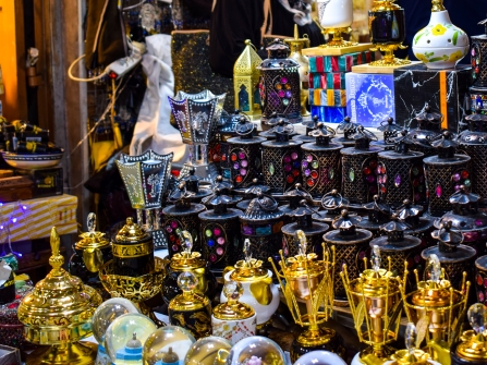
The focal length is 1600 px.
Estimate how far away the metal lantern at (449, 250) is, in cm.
238.3
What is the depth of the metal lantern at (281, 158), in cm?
278.2
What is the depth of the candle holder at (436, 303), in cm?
230.8
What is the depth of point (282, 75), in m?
2.990
